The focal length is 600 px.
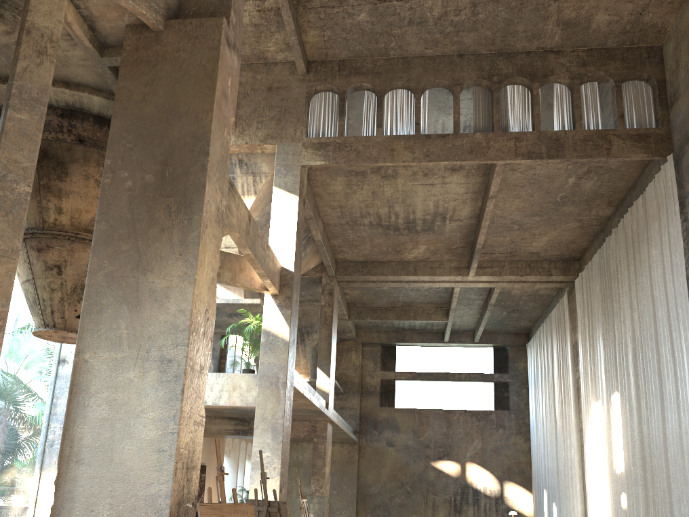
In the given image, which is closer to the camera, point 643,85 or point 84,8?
point 84,8

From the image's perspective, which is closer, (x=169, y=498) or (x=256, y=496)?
(x=169, y=498)

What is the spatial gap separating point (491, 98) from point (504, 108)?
37cm

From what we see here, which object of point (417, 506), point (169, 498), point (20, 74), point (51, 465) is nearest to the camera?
point (169, 498)

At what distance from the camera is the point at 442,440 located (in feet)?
89.1

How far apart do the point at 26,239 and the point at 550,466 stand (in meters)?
20.0

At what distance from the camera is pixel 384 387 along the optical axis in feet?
93.2

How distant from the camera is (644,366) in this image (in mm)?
13422

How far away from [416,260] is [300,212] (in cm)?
757

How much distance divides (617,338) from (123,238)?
13.3m

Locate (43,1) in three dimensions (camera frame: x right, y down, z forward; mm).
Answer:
(-2901, -2449, 6117)

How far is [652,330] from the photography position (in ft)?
42.9

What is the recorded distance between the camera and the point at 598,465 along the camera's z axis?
16.1 metres

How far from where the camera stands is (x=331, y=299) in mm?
20369

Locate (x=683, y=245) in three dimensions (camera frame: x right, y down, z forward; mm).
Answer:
(6842, -240, 12167)

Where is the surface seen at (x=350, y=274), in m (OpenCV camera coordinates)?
(0.20, 0.56, 20.65)

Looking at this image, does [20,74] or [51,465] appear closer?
[20,74]

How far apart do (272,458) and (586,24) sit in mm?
11317

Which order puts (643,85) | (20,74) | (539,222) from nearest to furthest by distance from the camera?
1. (20,74)
2. (643,85)
3. (539,222)

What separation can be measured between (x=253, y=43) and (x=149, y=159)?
30.3 ft

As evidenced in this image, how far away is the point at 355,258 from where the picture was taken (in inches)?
808

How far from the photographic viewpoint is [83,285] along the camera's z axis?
8.34 m

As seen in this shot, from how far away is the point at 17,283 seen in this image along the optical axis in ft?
170
